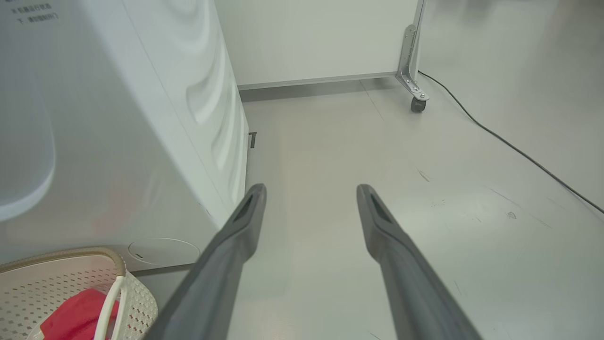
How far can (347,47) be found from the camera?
696 mm

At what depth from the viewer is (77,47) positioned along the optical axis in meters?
0.15

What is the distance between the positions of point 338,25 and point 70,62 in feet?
2.13

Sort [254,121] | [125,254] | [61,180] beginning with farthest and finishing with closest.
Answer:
[254,121]
[125,254]
[61,180]

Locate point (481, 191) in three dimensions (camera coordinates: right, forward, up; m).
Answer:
(0.384, 0.483, -0.049)

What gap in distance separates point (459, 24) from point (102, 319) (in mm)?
1885

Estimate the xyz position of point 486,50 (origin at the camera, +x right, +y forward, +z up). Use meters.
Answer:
(0.852, 1.027, 0.536)

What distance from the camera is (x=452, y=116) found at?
684 mm

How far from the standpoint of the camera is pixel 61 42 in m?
0.14

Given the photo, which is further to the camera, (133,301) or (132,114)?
(133,301)

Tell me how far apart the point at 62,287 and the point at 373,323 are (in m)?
0.45

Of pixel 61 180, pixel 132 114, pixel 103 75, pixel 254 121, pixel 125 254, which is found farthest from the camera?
pixel 254 121

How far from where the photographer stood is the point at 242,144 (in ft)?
1.78

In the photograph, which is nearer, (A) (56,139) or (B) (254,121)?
(A) (56,139)

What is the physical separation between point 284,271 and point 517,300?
358 mm

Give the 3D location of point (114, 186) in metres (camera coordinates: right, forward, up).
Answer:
(-0.192, 0.236, -0.019)

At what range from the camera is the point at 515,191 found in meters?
0.48

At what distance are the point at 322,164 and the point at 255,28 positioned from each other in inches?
16.38

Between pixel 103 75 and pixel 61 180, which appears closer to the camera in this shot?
pixel 103 75

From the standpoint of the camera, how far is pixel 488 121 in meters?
0.65

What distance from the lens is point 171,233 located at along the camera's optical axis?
1.007 ft

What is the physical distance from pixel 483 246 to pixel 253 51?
717mm

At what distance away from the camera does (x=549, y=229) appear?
406 mm
